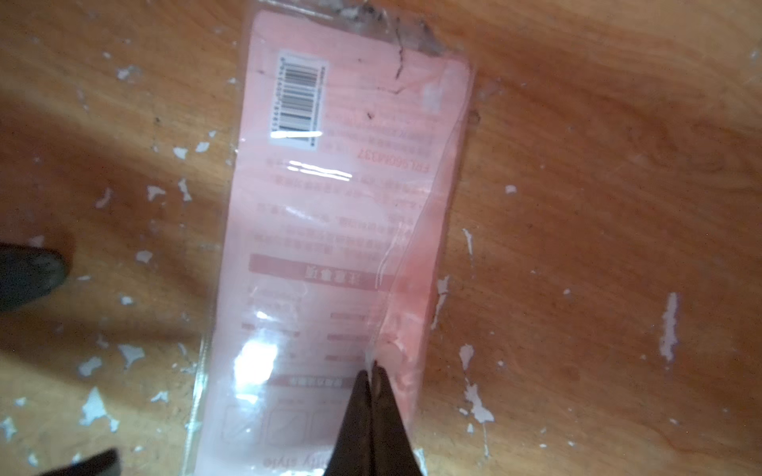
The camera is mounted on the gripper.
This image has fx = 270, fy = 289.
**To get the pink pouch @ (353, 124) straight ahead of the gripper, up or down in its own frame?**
up

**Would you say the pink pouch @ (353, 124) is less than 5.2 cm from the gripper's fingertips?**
no

